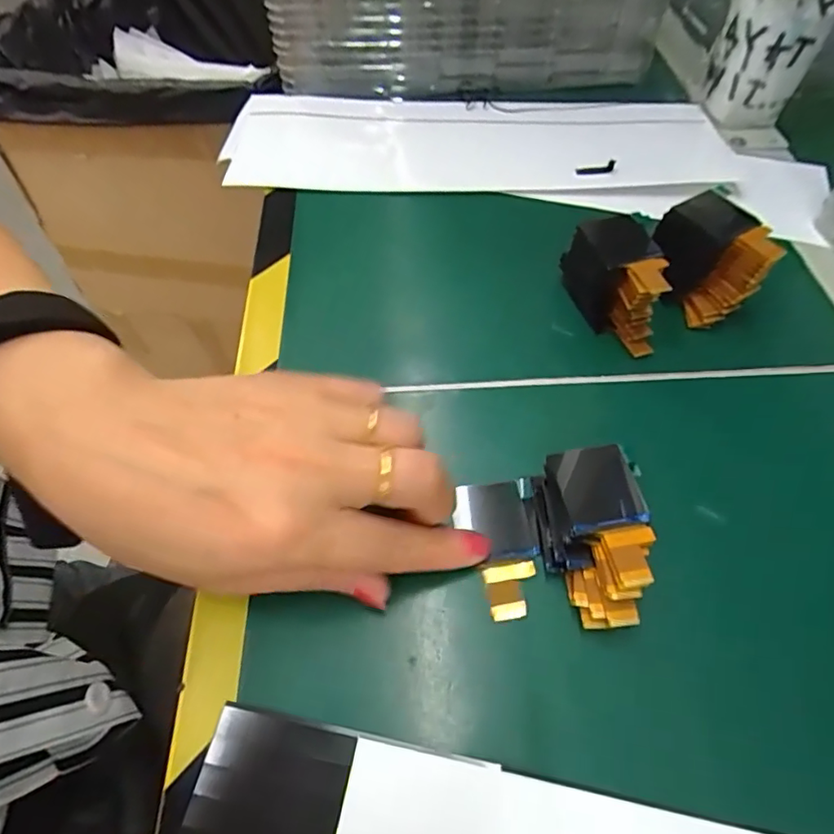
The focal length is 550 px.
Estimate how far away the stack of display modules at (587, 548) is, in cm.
19.6
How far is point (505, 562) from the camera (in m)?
0.204
